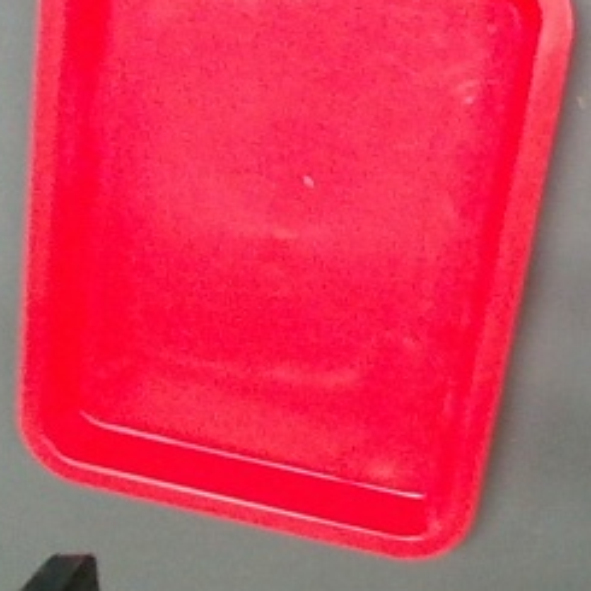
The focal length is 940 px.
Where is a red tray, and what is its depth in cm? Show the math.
Pixel: (295, 107)
Opposite edges: (32, 175), (524, 264)
Apparent size = √((524 − 32)² + (264 − 175)²) = 500 px
Physical size ≈ 26.4 cm
Distance from the camera = focal length × physical size / apparent size = 940 × 26.4 / 500 = 49.6 cm
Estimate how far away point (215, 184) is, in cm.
51.4
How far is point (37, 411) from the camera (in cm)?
53.7
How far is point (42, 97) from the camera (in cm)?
48.4
